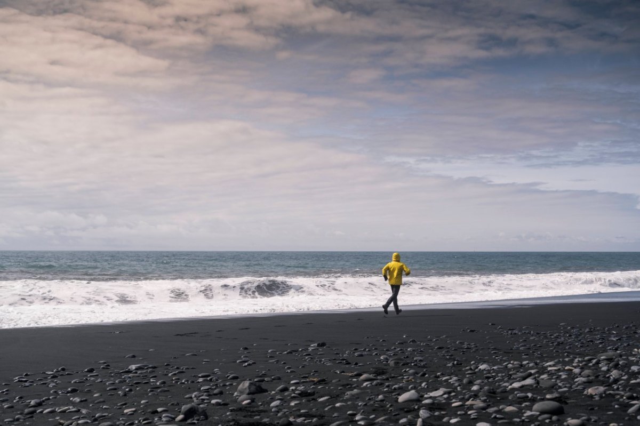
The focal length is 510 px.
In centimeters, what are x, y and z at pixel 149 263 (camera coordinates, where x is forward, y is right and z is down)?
(6912, -2334, 685)

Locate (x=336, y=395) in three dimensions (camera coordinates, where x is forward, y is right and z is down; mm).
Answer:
(6152, 198, 2217)

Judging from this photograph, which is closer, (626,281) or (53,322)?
(53,322)

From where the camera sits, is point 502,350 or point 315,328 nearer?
point 502,350

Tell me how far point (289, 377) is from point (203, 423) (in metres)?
2.33

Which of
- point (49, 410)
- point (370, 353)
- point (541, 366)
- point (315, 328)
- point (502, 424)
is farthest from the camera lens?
point (315, 328)

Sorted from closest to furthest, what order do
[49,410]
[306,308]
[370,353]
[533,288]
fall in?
[49,410]
[370,353]
[306,308]
[533,288]

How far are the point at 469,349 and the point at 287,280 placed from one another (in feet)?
73.4

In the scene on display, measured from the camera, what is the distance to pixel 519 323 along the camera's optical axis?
14.4 metres

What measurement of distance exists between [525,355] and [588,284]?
32919mm

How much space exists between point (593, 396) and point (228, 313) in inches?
566

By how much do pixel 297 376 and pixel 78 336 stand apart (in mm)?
7208

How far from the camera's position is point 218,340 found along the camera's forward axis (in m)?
11.6

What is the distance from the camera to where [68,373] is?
8.02 metres

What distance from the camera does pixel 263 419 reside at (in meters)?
5.18

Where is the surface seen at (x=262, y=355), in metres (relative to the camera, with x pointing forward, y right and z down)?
(9.51, -1.09, 2.67)

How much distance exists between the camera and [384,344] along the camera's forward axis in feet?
34.9

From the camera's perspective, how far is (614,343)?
10203 millimetres

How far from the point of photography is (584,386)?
612 centimetres

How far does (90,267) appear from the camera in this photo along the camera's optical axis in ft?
179

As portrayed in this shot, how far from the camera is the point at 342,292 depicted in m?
29.2

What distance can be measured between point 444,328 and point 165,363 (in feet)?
24.7

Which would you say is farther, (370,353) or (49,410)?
(370,353)
